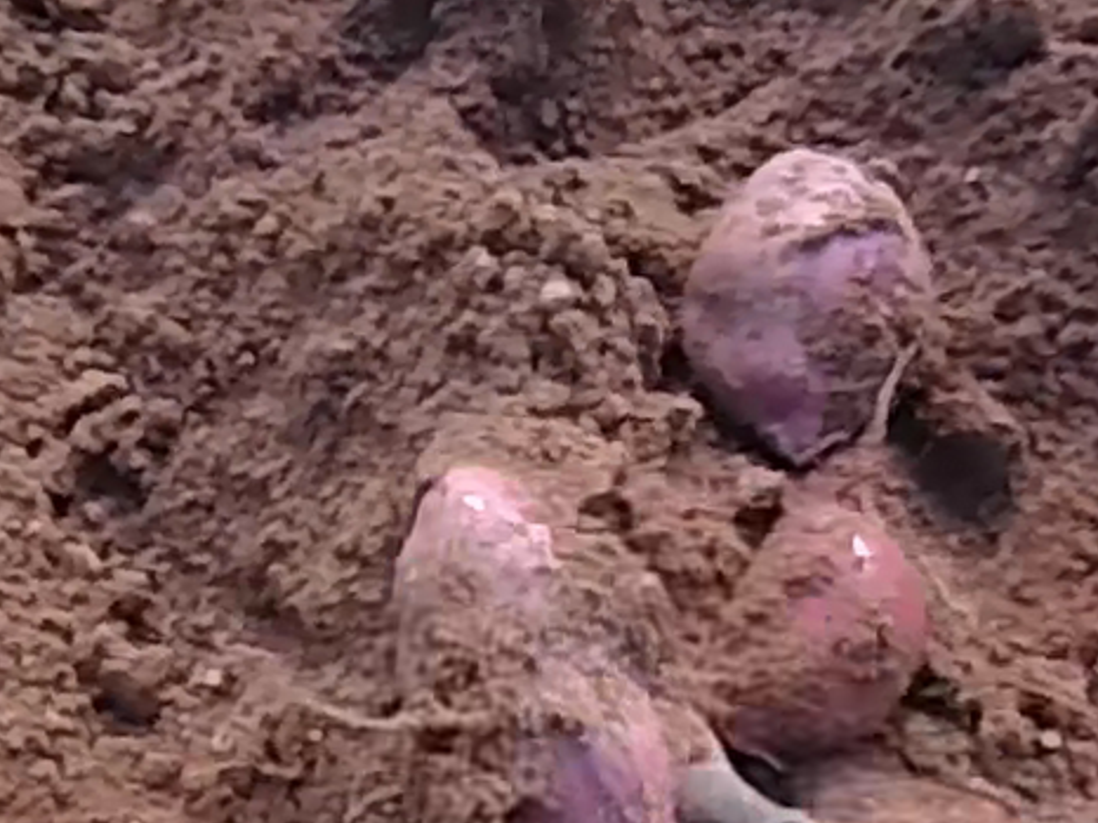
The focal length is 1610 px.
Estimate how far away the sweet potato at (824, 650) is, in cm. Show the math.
Edges: (813, 499), (813, 759)
Actual span ≈ 10.3 cm
Span in the image = 759 - 499 = 260 px
Depth = focal length * actual span / span in the image = 1610 * 10.3 / 260 = 63.8 cm
